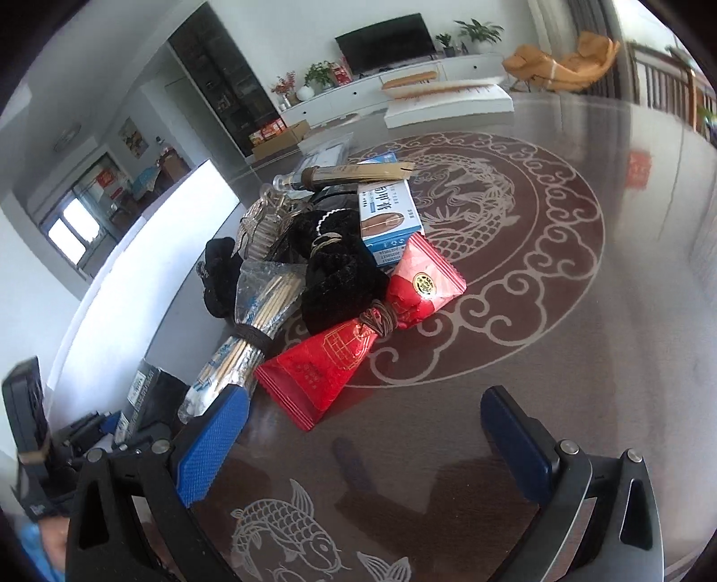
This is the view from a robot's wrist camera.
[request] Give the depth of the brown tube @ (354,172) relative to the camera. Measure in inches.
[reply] 9.1 inches
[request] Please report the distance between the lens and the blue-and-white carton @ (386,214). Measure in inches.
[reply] 7.5 inches
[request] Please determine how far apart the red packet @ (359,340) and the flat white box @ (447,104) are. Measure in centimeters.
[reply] 38.9 centimeters
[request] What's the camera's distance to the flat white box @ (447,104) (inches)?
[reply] 12.5 inches
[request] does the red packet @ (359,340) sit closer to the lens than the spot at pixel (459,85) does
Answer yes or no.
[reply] yes
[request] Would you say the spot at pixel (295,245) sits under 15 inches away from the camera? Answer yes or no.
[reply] yes
